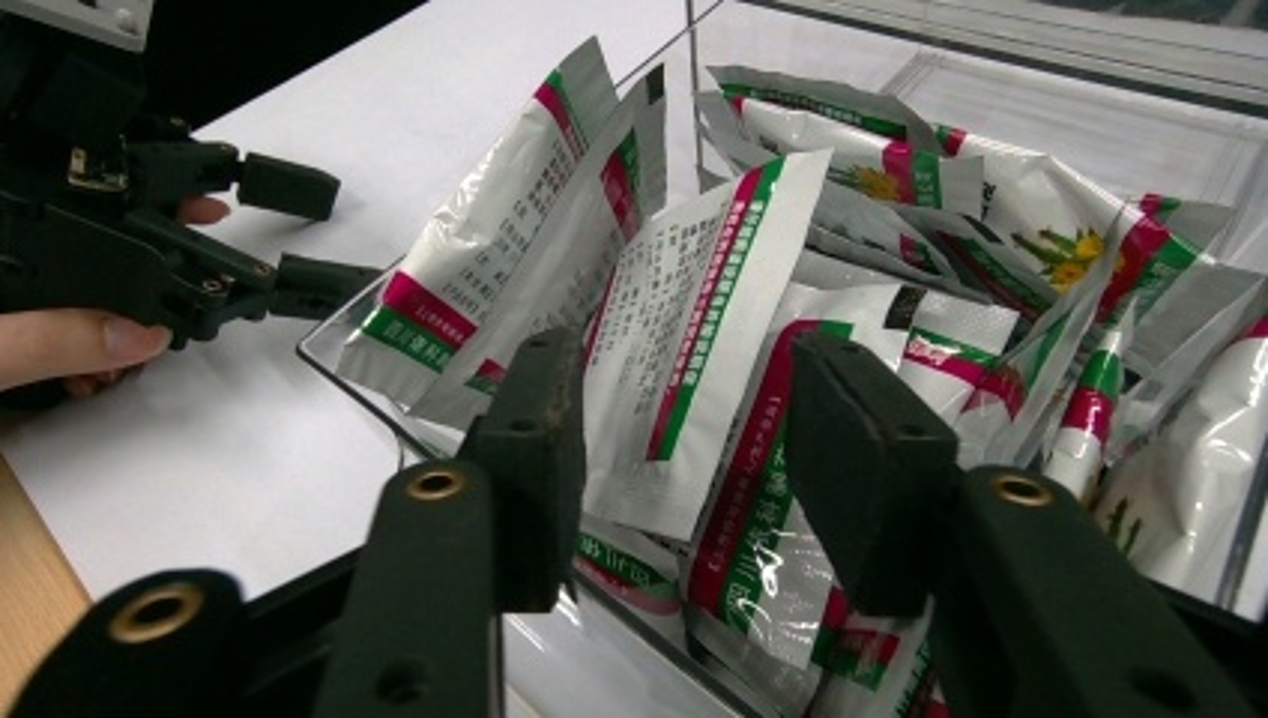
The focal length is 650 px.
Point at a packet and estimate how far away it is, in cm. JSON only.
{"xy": [707, 261], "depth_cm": 11.4}
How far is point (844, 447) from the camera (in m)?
0.077
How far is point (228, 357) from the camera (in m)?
0.268
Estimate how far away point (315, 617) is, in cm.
6.5
